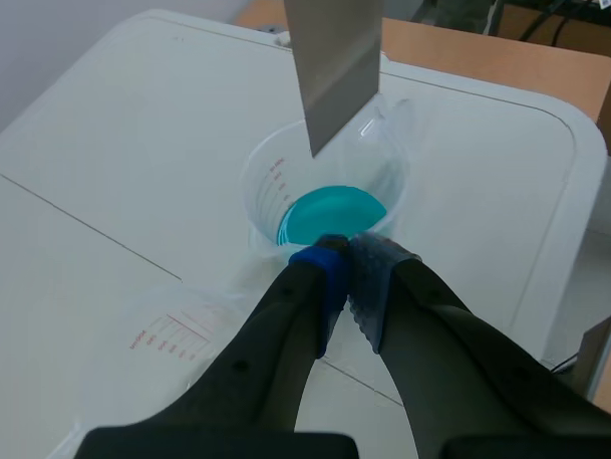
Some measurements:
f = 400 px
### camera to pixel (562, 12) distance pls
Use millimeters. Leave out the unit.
766

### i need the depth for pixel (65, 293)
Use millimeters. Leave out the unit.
327

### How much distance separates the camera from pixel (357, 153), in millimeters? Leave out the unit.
285

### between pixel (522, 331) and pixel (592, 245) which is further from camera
pixel (592, 245)

